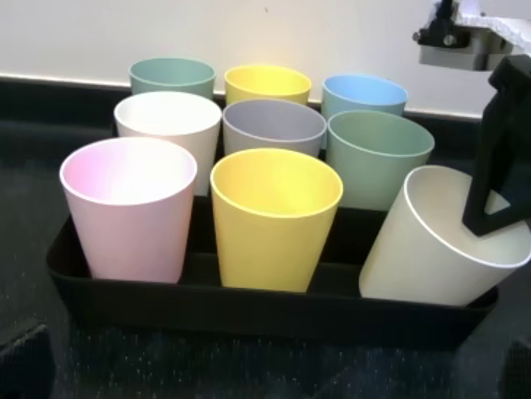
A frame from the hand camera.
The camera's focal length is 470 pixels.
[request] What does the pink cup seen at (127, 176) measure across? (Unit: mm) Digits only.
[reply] 65
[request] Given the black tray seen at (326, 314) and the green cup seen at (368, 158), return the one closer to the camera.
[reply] black tray
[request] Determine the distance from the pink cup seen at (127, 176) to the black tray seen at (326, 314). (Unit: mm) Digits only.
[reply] 146
